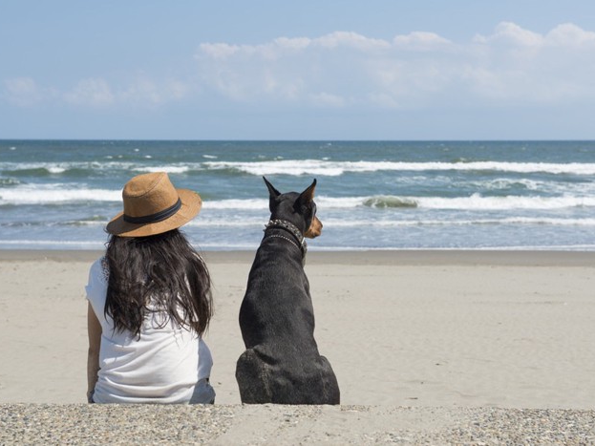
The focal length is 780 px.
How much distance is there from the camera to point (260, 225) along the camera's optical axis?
1781 cm

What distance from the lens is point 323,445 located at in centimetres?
226

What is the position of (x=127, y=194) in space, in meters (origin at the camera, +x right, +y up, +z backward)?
(-0.69, 0.12, -3.14)

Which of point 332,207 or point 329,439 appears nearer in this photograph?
point 329,439

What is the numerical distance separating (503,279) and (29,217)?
13208mm

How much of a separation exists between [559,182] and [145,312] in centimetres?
3314

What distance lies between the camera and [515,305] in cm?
892

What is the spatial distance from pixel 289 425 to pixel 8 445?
0.83m

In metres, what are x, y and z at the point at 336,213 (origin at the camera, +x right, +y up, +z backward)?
(1.07, 0.26, -21.22)

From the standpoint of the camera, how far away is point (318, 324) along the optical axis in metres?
7.96

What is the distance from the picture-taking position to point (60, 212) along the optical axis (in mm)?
20848

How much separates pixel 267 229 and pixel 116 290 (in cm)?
123

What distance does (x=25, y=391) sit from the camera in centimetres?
579

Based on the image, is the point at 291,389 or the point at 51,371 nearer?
the point at 291,389

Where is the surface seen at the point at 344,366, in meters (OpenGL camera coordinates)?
(0.39, -1.19, -6.46)

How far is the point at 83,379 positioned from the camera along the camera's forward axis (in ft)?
20.1

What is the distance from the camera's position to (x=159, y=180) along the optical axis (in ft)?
10.3

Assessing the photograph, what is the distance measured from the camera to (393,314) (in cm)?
840

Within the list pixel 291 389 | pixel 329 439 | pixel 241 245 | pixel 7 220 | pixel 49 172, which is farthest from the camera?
pixel 49 172

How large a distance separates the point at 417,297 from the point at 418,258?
3506mm

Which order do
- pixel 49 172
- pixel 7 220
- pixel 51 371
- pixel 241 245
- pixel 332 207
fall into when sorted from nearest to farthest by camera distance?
pixel 51 371 < pixel 241 245 < pixel 7 220 < pixel 332 207 < pixel 49 172

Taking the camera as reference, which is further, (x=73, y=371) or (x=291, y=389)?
(x=73, y=371)

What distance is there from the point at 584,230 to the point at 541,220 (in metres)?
2.06
